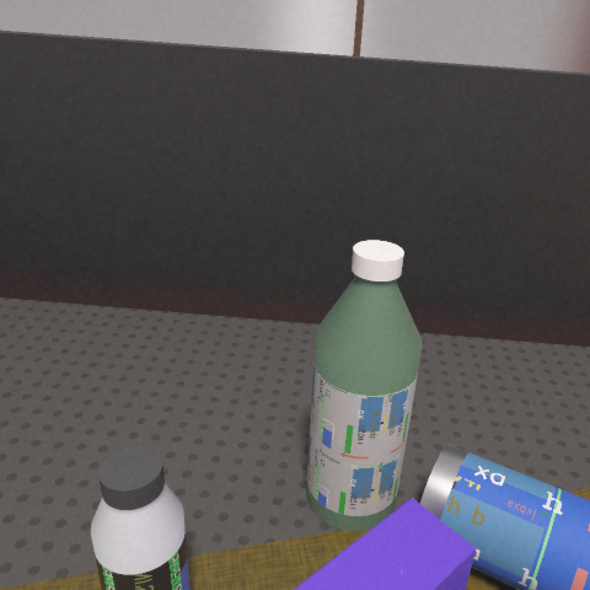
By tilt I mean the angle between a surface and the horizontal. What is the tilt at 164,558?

roughly 90 deg

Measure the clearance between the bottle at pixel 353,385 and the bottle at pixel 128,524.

roughly 10 cm

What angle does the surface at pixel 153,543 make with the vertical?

roughly 22 deg

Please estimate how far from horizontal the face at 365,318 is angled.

roughly 62 deg

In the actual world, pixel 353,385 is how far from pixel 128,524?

roughly 14 cm

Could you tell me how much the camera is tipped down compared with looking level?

roughly 28 deg

